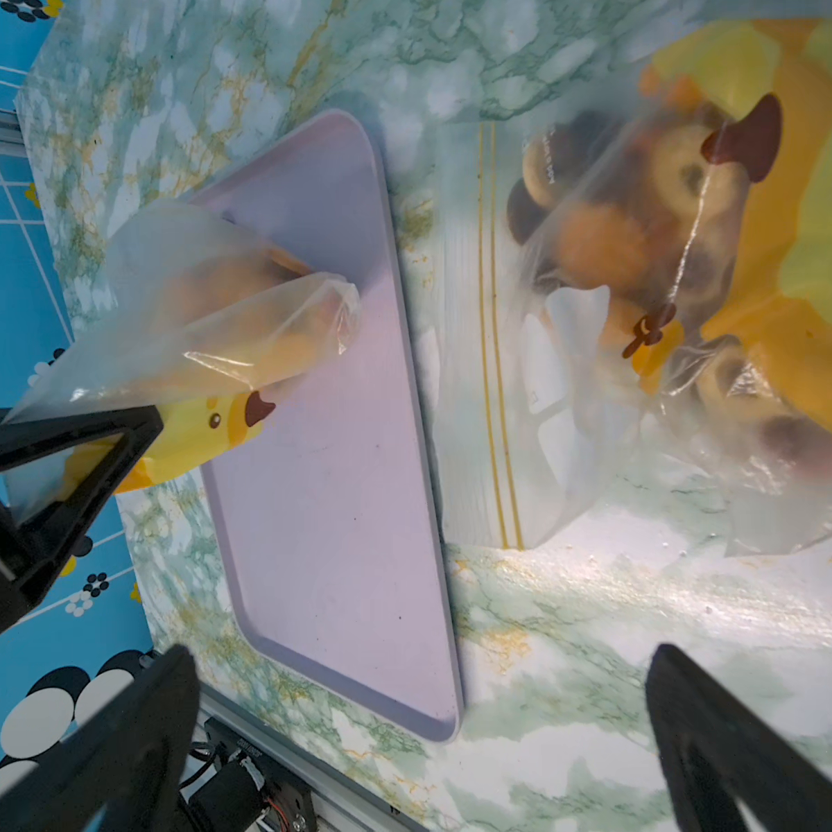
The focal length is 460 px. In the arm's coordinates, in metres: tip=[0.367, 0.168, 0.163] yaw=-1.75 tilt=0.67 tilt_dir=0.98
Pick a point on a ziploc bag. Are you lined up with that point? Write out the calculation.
Ziploc bag: at (228, 319)
Going straight down, the gripper lands at: (606, 465)
Error right in the picture ≈ -0.150 m
Error up in the picture ≈ 0.061 m
Picture right, in the arm's axes = (cos(yaw), sin(yaw)) = (cos(-1.75), sin(-1.75)) = (-0.178, -0.984)
Picture up, in the arm's axes = (-sin(yaw), cos(yaw)) = (0.984, -0.178)
Move = error right * picture right + error up * picture up = -0.150 * (-0.178, -0.984) + 0.061 * (0.984, -0.178) = (0.087, 0.137) m
Goal = tip + move = (0.367, 0.168) + (0.087, 0.137) = (0.454, 0.305) m
Distance to move = sqrt(0.087^2 + 0.137^2) = 0.162 m
Lined up (within 0.02 m)? 0.162 >= 0.02, so no
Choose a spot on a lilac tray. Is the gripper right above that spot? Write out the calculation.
Lilac tray: at (321, 498)
Going straight down, the gripper lands at: (606, 465)
Error right in the picture ≈ -0.196 m
Error up in the picture ≈ -0.065 m
Picture right, in the arm's axes = (cos(yaw), sin(yaw)) = (cos(-1.75), sin(-1.75)) = (-0.178, -0.984)
Picture up, in the arm's axes = (-sin(yaw), cos(yaw)) = (0.984, -0.178)
Move = error right * picture right + error up * picture up = -0.196 * (-0.178, -0.984) + (-0.065) * (0.984, -0.178) = (-0.029, 0.204) m
Goal = tip + move = (0.367, 0.168) + (-0.029, 0.204) = (0.338, 0.372) m
Distance to move = sqrt((-0.029)^2 + 0.204^2) = 0.206 m
Lined up (within 0.02 m)? 0.206 >= 0.02, so no
